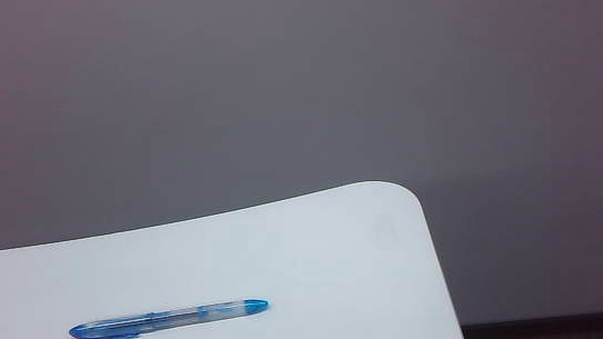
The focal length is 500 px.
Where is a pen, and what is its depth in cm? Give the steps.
Position in the image: (115, 329)
Edges: (72, 336), (267, 305)
Span in the image = √((267 - 72)² + (336 - 305)²) = 197 px
Physical span ≈ 15.3 cm
Depth = focal length · physical span / span in the image = 500 · 15.3 / 197 = 38.8 cm
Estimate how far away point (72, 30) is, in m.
0.696
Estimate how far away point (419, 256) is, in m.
0.400
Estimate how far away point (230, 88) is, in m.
0.751
